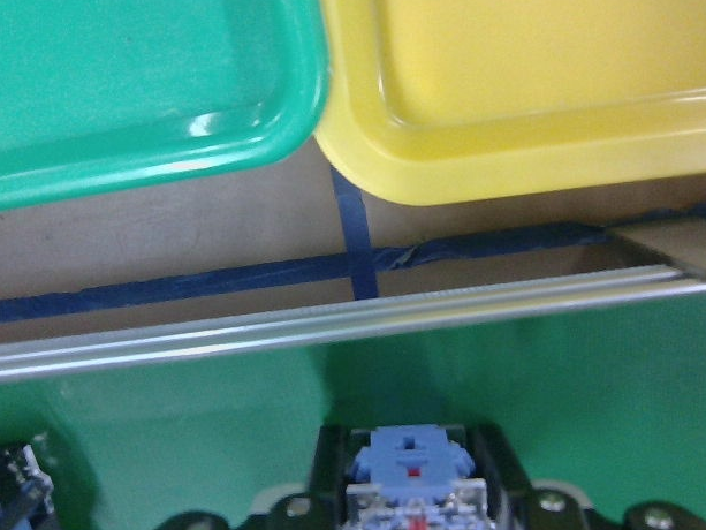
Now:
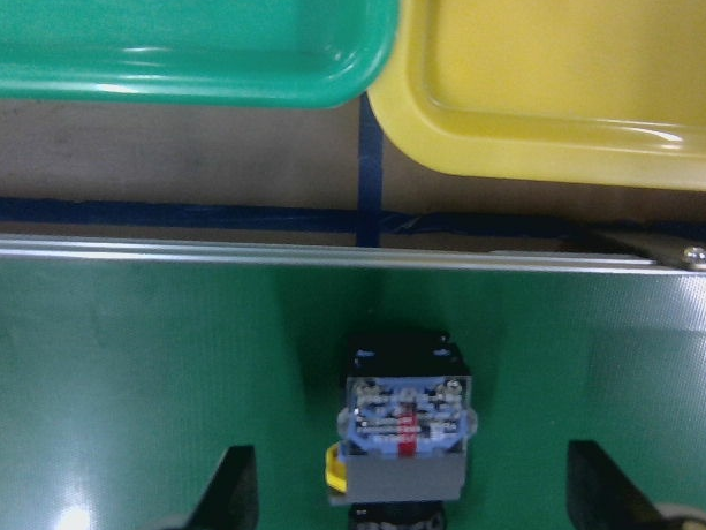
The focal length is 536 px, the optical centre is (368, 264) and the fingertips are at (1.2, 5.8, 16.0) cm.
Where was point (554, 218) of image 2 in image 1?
[571, 221]
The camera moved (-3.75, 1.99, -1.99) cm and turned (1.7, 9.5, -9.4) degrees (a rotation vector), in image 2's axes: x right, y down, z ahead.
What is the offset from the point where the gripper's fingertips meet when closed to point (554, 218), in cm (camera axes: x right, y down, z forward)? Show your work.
Match in image 1: (571, 221)
Lens distortion: small
With the camera's turn undone = (571, 221) rotated by (-1.7, -9.5, 9.4) degrees = (477, 264)
Shift in x = 477 - 554 = -77 px
Pixels from centre = 477 - 368 = 109 px
Depth = (focal length · move right - pixels from centre · move ahead) / shift = (536 · (-3.75) - 109 · (-1.99)) / (-77) = (-2010 - (-216.91)) / (-77) = -1793.09 / (-77) = 23.3 cm
Right of the camera = (x - centre x) · depth / focal length = (554 - 368) · 23.3 / 536 = 8.1 cm
Down from the camera = (y - centre y) · depth / focal length = (218 - 264) · 23.3 / 536 = -2.0 cm
Offset = (right, down, depth) - fingertips = (8.1, -2.0, 23.3) - (1.2, 5.8, 16.0) = (6.9, -7.8, 7.3) cm
Would the fingertips close on that exact spot? no
